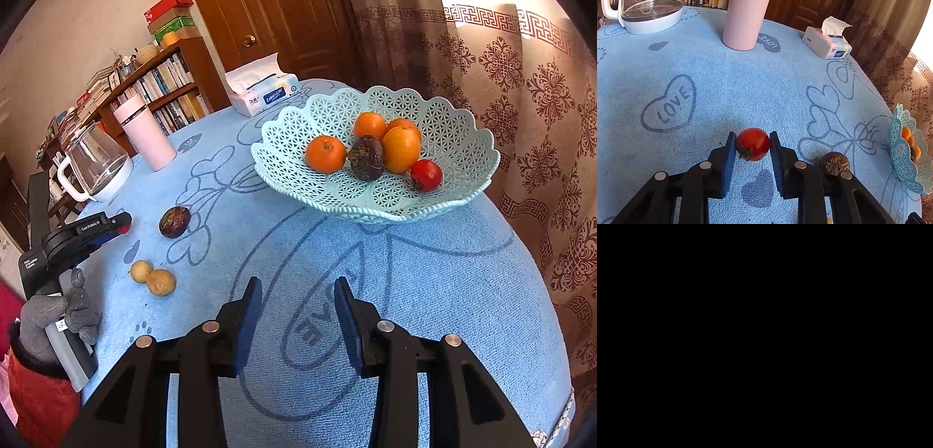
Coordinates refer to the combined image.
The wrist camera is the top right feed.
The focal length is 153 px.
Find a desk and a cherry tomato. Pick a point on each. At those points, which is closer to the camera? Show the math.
Desk: pixel (730, 87), depth ~ 18.7 cm
Cherry tomato: pixel (753, 143), depth ~ 11.1 cm
Compare the depths: 11.1 < 18.7
Answer: cherry tomato
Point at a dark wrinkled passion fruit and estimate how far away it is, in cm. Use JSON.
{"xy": [834, 164], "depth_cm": 12.9}
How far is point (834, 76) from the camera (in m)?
0.28
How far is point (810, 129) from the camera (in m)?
0.18
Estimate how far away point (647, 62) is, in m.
0.17
